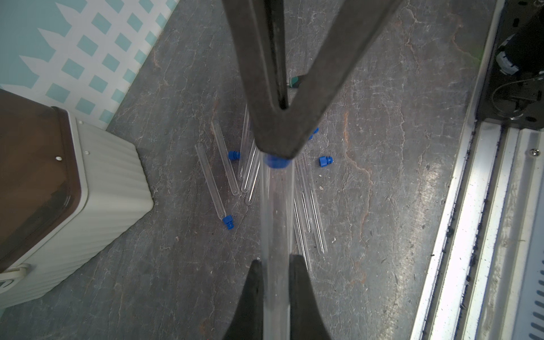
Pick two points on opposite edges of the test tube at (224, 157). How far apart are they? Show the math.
Real span: about 15.8 cm
Edges: (213, 120), (236, 195)
Apparent span = sqrt((236 - 213)^2 + (195 - 120)^2) = 78 px
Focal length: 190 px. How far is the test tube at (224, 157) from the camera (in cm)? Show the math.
Distance from the camera = focal length * real span / apparent span = 190 * 15.8 / 78 = 38.5 cm
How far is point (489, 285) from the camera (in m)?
0.226
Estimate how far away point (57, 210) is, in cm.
24.0
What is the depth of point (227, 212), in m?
0.336
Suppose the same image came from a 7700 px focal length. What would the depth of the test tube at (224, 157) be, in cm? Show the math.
Distance from the camera = focal length * real span / apparent span = 7700 * 15.8 / 78 = 1559.7 cm
